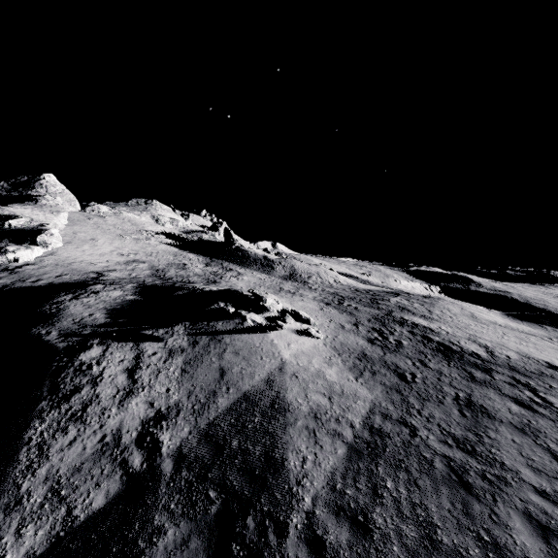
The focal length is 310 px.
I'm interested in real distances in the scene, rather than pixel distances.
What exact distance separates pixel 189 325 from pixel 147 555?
33.0 ft

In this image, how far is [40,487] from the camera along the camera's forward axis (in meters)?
7.16

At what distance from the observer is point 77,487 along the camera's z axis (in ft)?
24.0

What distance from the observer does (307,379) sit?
12060 mm

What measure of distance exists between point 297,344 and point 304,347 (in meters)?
0.36

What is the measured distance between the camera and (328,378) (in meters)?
12.3

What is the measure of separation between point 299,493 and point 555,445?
8348 millimetres

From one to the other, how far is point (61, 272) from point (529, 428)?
3189 cm

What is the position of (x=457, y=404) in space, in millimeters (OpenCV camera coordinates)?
(6690, 4712, 11383)

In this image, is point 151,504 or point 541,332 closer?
point 151,504

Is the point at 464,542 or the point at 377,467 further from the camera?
the point at 377,467

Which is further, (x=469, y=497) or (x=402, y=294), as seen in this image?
(x=402, y=294)

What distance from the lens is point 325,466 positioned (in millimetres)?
8218

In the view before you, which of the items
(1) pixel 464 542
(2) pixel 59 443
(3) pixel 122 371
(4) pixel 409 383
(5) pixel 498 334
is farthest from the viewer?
(5) pixel 498 334

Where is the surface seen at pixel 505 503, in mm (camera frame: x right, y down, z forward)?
(5333, 5299, 7117)

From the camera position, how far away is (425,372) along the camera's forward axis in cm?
1390

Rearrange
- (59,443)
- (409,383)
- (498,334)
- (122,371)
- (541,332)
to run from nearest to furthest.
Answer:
1. (59,443)
2. (122,371)
3. (409,383)
4. (498,334)
5. (541,332)

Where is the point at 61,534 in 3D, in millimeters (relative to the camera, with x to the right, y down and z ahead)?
(-4434, 5233, 6450)

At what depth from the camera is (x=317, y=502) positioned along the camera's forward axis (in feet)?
23.6

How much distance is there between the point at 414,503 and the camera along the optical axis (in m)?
7.11

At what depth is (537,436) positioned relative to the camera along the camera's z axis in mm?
9772

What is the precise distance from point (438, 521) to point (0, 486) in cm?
970

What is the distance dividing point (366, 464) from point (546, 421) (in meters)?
7.50
